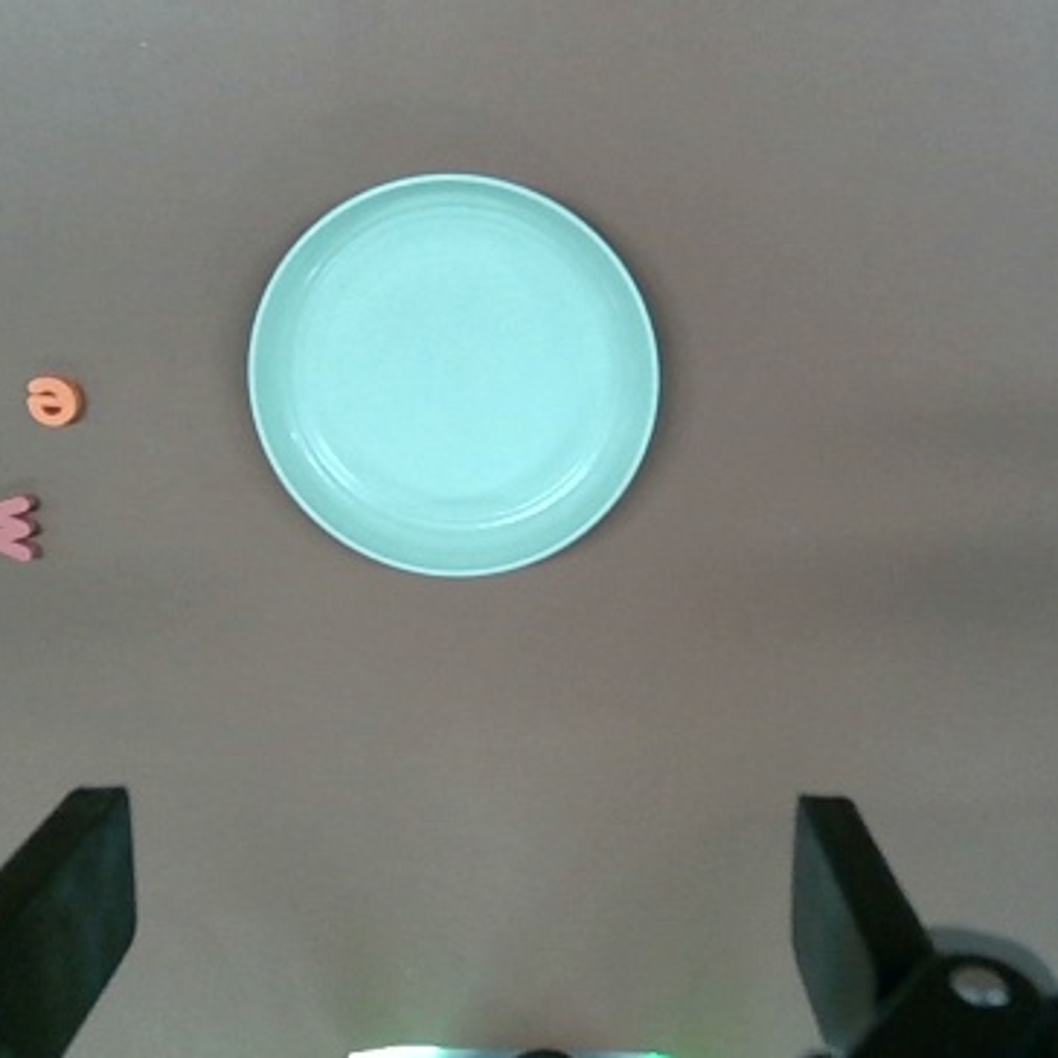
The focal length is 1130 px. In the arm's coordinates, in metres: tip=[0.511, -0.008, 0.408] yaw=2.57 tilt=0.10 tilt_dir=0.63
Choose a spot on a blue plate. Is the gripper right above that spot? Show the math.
Blue plate: at (454, 347)
Spot straight below the gripper: (548, 360)
Offset right in the picture ≈ -0.046 m
Offset up in the picture ≈ 0.007 m
Picture right, in the arm's axes = (cos(yaw), sin(yaw)) = (cos(2.57), sin(2.57)) = (-0.841, 0.541)
Picture up, in the arm's axes = (-sin(yaw), cos(yaw)) = (-0.541, -0.841)
Move = offset right · picture right + offset up · picture up = -0.046 · (-0.841, 0.541) + 0.007 · (-0.541, -0.841) = (0.035, -0.031) m
Goal = tip + move = (0.511, -0.008) + (0.035, -0.031) = (0.546, -0.039) m
Length of the move = √(0.035² + (-0.031)²) = 0.047 m
Lined up (within 0.02 m)? 0.047 ≥ 0.02, so no
